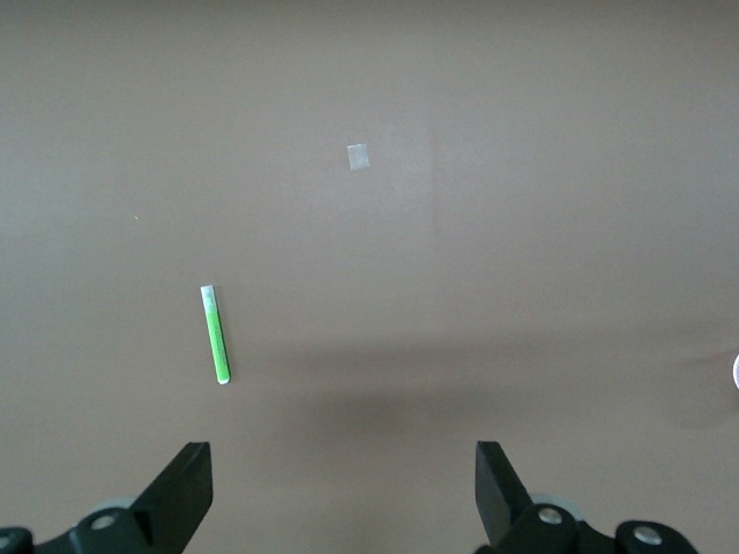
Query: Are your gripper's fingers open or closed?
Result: Open
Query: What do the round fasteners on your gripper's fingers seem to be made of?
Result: Metal
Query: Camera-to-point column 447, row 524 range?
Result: 23.7 inches
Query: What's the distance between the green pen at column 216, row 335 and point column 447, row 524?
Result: 15.8 inches
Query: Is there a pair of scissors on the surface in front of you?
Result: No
